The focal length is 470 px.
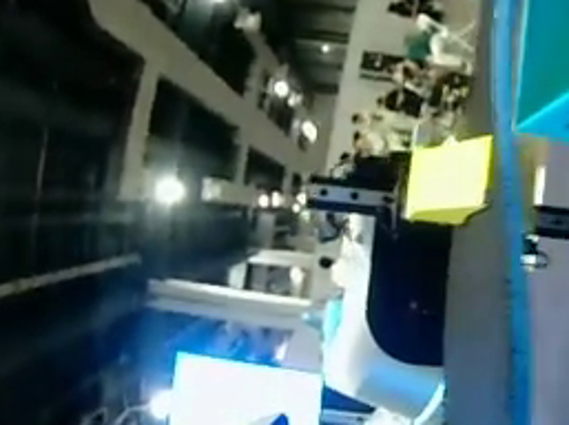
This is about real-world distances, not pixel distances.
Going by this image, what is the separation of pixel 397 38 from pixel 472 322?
6965mm

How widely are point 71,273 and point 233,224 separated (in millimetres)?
2942

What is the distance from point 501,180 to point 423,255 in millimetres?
117

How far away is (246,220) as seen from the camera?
7.572 m

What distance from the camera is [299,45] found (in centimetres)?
772.9

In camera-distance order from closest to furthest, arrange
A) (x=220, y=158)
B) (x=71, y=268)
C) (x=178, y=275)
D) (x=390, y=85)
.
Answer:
1. (x=71, y=268)
2. (x=390, y=85)
3. (x=178, y=275)
4. (x=220, y=158)

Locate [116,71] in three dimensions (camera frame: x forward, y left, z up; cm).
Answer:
(563.6, 230.4, 177.7)

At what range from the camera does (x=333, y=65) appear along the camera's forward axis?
749.0 cm

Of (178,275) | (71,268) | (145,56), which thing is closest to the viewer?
(71,268)

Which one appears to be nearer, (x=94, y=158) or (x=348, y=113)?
(x=94, y=158)

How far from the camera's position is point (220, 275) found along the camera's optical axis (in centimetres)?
734.2

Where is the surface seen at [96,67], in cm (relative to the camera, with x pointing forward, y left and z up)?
(534.2, 248.1, 176.4)

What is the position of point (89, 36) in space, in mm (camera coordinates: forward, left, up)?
(5138, 2562, 2100)

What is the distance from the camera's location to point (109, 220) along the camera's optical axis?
5909 mm

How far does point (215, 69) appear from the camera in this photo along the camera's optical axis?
728.7 centimetres

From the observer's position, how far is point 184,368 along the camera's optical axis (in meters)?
1.913

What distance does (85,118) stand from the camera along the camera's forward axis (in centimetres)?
535.9

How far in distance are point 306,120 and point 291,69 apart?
95.9 centimetres

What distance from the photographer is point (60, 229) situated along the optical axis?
5234mm

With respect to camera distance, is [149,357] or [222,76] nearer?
[149,357]

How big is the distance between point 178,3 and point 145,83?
1261 millimetres
